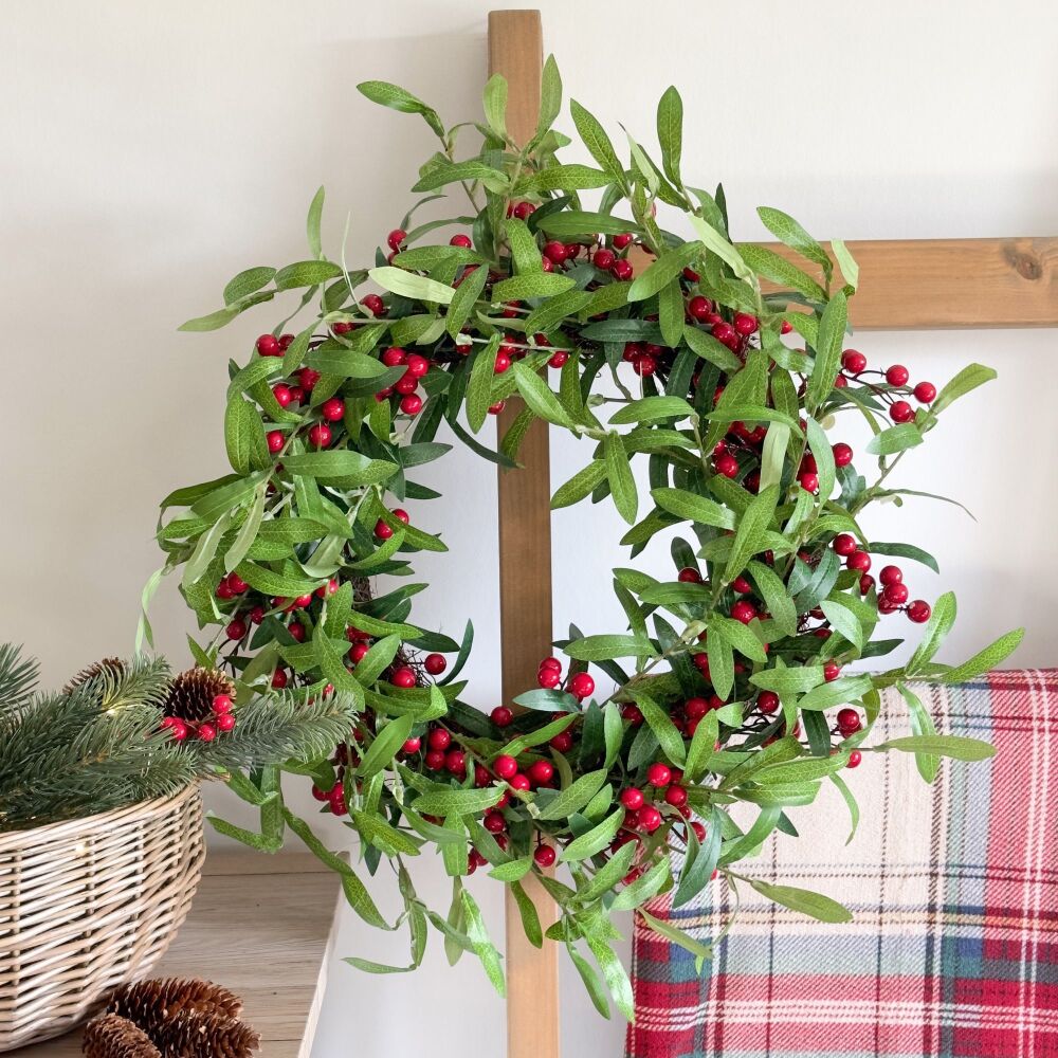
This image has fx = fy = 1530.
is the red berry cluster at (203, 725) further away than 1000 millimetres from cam no
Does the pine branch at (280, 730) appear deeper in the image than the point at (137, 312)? no
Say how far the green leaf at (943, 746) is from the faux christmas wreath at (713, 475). roughly 202 millimetres
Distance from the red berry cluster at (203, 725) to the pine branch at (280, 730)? roughly 41 millimetres
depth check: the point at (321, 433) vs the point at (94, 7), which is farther the point at (94, 7)
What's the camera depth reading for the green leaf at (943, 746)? roughly 863 millimetres
